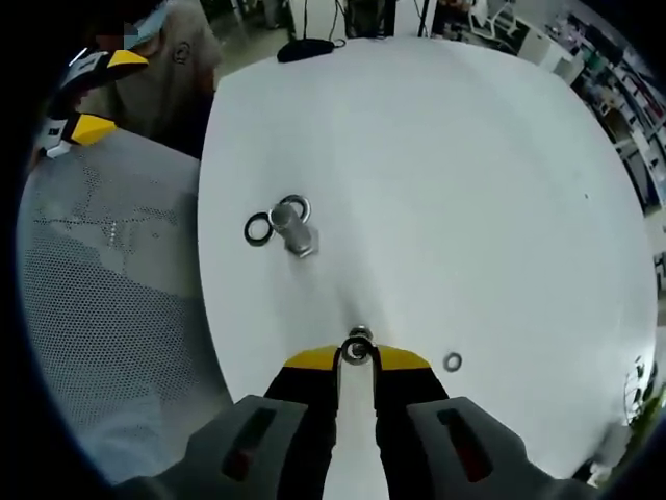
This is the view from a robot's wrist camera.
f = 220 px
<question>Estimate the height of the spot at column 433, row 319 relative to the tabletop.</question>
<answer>0.0 inches.</answer>
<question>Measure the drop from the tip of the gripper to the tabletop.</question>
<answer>2.3 inches.</answer>
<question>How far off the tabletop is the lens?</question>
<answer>7.7 inches.</answer>
